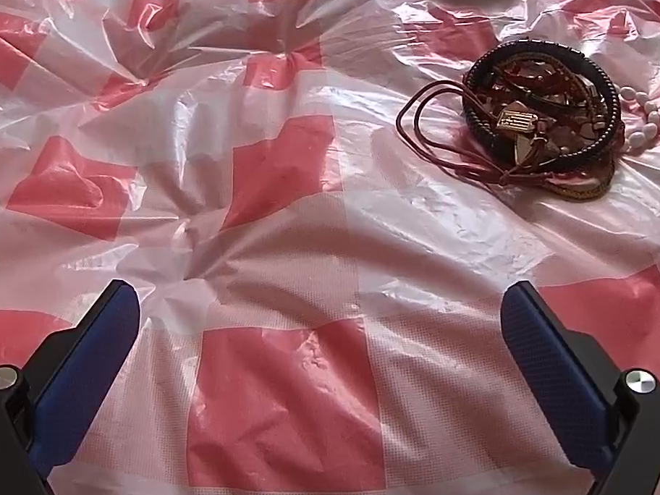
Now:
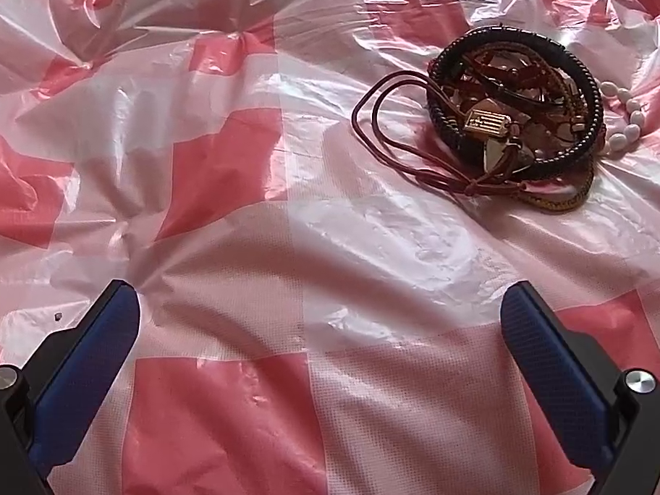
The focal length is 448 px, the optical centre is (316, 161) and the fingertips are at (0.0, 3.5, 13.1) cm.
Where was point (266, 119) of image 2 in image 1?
[320, 124]
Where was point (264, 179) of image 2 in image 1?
[321, 174]
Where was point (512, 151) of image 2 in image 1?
[540, 145]
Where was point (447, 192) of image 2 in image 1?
[483, 183]
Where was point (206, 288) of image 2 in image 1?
[269, 268]
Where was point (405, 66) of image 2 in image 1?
[441, 78]
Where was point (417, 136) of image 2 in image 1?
[455, 139]
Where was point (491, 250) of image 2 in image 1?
[523, 230]
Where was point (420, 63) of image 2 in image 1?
[455, 75]
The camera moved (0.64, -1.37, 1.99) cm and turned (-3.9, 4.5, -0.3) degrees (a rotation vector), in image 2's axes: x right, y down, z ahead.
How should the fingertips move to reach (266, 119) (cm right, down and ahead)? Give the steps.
Same point in image 1: (320, 124)
Lens distortion: small
Corrected for the turn = (320, 124) rotated by (3.9, -4.5, 0.3) degrees = (285, 93)
Disparity in y = 93 - 119 = -26 px
Pixels from centre = 93 - 161 = -68 px
Depth = (focal length * move down - pixels from centre * move ahead) / disparity = (448 * (-1.37) - (-68) * 1.99) / (-26) = (-613.76 - (-135.32)) / (-26) = -478.44 / (-26) = 18.4 cm
Right of the camera = (x - centre x) * depth / focal length = (266 - 316) * 18.4 / 448 = -2.1 cm
Down from the camera = (y - centre y) * depth / focal length = (119 - 161) * 18.4 / 448 = -1.7 cm
From the fingertips = (right, down, depth) - fingertips = (-2.1, -1.7, 18.4) - (0.0, 3.5, 13.1) = (-2.1, -5.2, 5.3) cm
Would the fingertips close on that exact spot? no
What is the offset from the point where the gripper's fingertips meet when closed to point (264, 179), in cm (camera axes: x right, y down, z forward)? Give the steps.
Same point in image 1: (321, 174)
Lens distortion: small
Corrected for the turn = (321, 174) rotated by (3.9, -4.5, 0.3) degrees = (286, 143)
Disparity in y = 143 - 179 = -36 px
Pixels from centre = 143 - 161 = -18 px
Depth = (focal length * move down - pixels from centre * move ahead) / disparity = (448 * (-1.37) - (-18) * 1.99) / (-36) = (-613.76 - (-35.82)) / (-36) = -577.94 / (-36) = 16.1 cm
Right of the camera = (x - centre x) * depth / focal length = (264 - 316) * 16.1 / 448 = -1.9 cm
Down from the camera = (y - centre y) * depth / focal length = (179 - 161) * 16.1 / 448 = 0.6 cm
From the fingertips = (right, down, depth) - fingertips = (-1.9, 0.6, 16.1) - (0.0, 3.5, 13.1) = (-1.9, -2.9, 3.0) cm
Would the fingertips close on that exact spot? no
